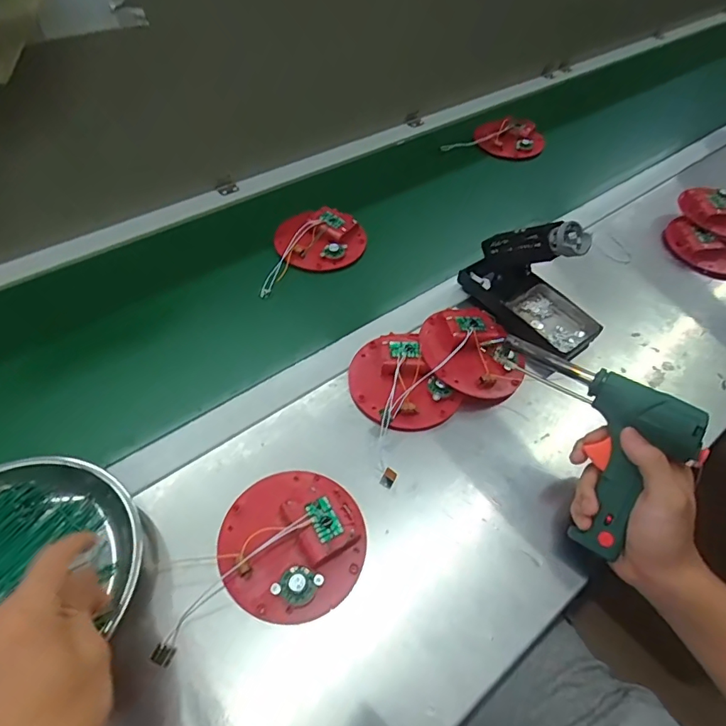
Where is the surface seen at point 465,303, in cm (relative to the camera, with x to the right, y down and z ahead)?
(12.9, -7.5, 60.5)

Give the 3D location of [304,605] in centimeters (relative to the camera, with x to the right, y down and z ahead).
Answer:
(-4.6, 19.0, 37.7)

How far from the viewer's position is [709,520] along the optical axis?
2.768ft

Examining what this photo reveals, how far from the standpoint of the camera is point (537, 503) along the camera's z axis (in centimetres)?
45.4

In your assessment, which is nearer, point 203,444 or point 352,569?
point 352,569

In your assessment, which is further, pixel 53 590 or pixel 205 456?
pixel 205 456

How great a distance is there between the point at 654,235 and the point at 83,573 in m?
0.893

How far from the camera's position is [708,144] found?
0.863m

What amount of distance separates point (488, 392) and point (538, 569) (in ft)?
0.566

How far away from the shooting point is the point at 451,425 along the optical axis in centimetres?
48.7

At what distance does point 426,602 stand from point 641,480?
19.9 cm

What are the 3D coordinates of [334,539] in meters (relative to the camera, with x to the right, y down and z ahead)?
(-0.023, 0.145, 0.395)

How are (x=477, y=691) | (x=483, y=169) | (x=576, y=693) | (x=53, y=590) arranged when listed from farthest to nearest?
1. (x=483, y=169)
2. (x=576, y=693)
3. (x=477, y=691)
4. (x=53, y=590)

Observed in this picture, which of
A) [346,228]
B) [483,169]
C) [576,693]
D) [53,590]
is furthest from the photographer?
[483,169]

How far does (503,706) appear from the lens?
1.563ft

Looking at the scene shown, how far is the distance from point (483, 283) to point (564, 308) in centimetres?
10.1

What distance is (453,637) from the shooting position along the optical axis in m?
0.379

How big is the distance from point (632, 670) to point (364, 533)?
2.953ft

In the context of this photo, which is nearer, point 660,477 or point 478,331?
point 660,477

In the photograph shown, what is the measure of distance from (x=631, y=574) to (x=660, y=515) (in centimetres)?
6.3

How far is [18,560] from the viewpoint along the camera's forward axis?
0.393 m

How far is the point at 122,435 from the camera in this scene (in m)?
0.601

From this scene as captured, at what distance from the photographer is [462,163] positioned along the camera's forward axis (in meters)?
0.893
